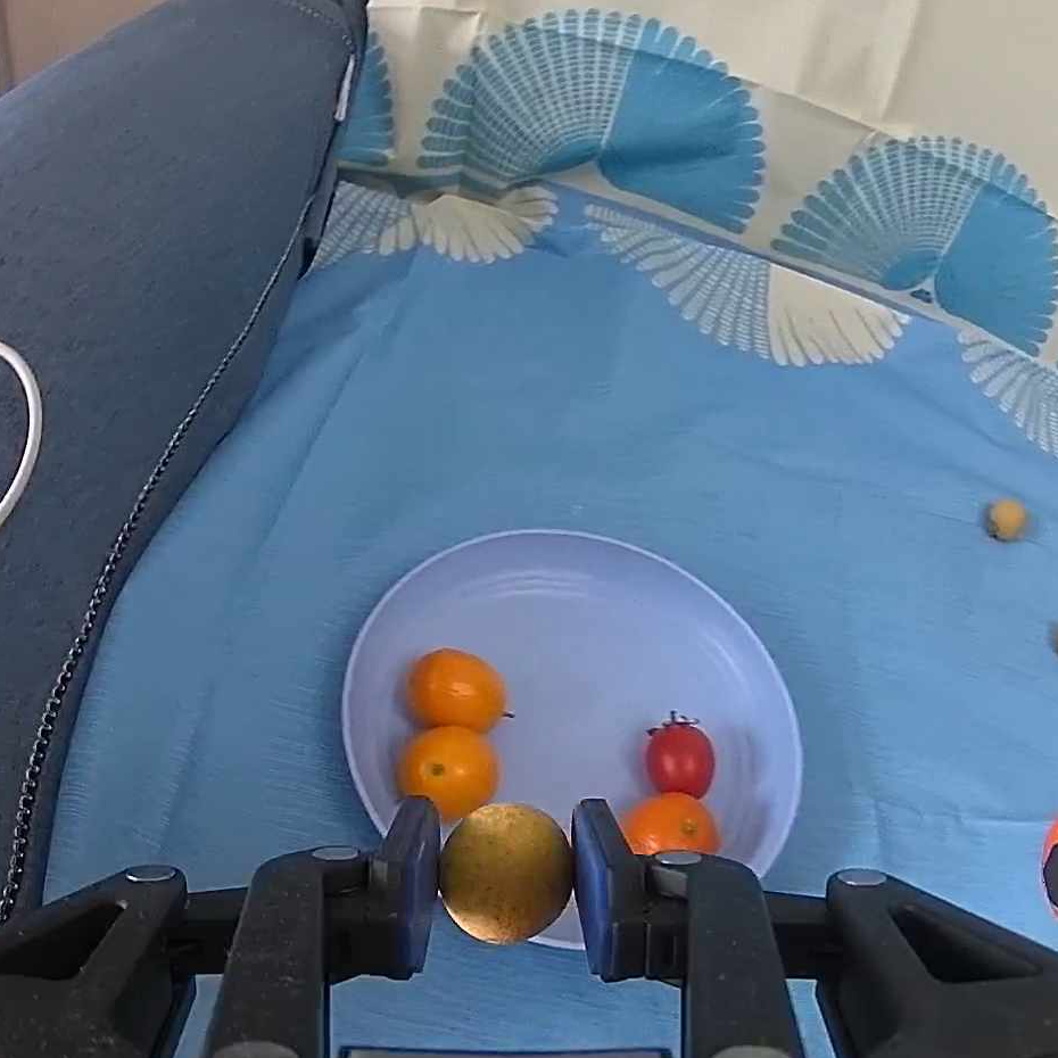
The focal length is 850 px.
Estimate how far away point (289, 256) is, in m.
0.495
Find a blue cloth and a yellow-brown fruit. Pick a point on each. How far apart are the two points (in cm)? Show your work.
Blue cloth: pixel (649, 446), depth ≈ 47.0 cm
Yellow-brown fruit: pixel (506, 890), depth ≈ 12.7 cm
Offset in the image plane ≈ 15.9 cm
Depth offset = 47.0 − 12.7 = 34.3 cm
Distance = √(offset in the image plane² + depth offset²) = √(15.9² + 34.3²) = 37.8 cm
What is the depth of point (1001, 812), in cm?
36.9
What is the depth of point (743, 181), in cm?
55.8
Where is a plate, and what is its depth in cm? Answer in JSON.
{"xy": [592, 583], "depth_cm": 39.2}
